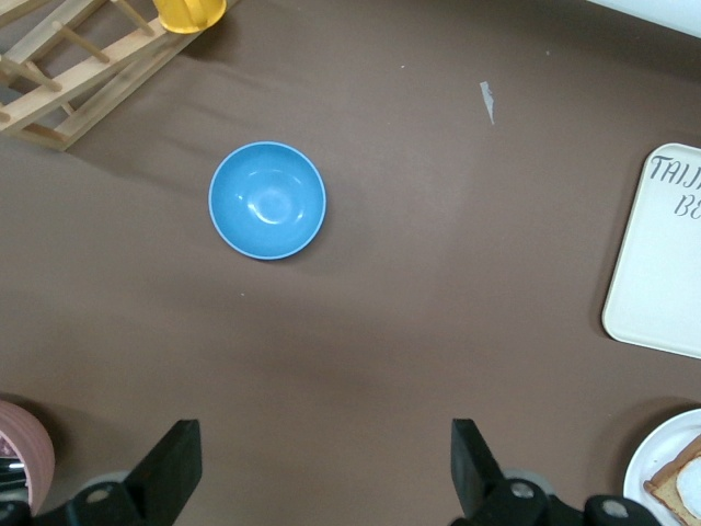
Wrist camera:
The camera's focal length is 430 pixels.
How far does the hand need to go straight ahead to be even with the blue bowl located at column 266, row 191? 37.0 cm
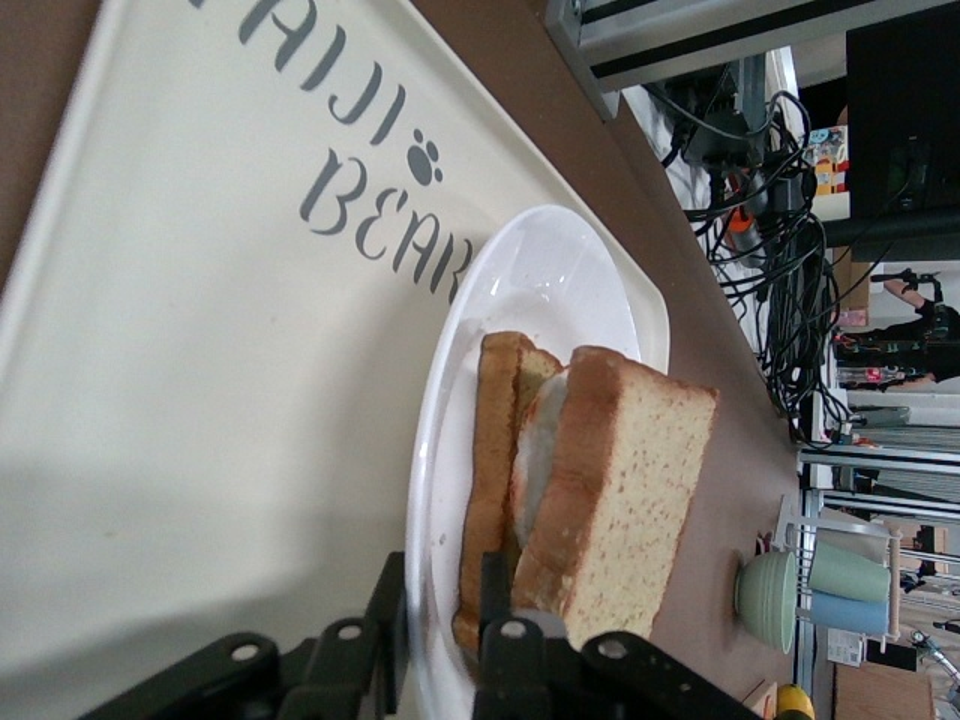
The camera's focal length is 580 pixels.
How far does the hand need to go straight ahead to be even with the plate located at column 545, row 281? 8.4 cm
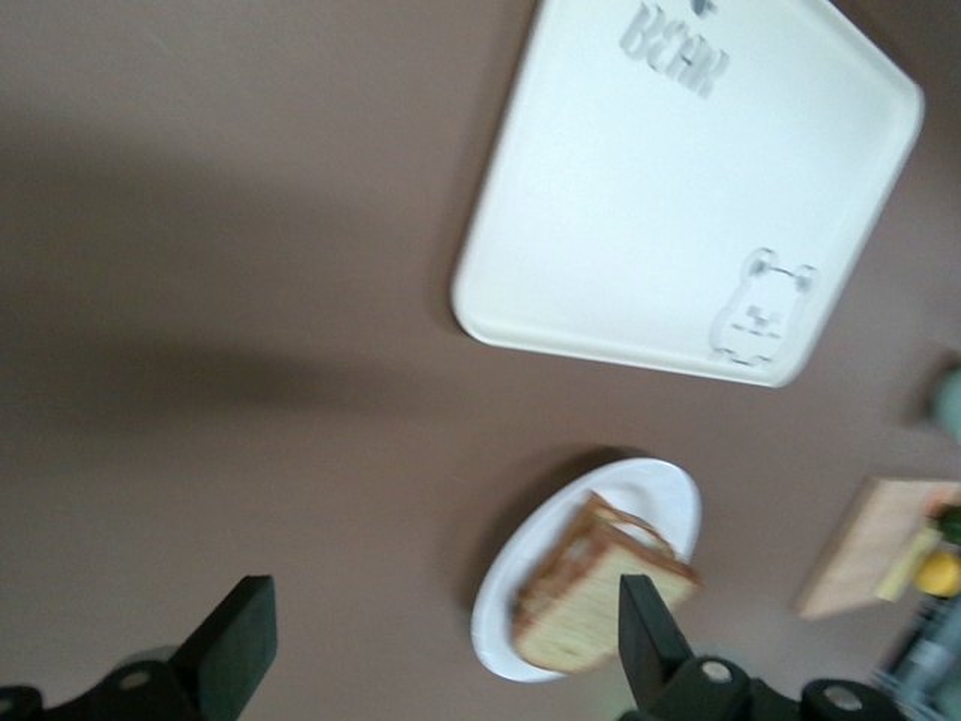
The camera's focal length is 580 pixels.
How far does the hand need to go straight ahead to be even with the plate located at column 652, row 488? 31.8 cm
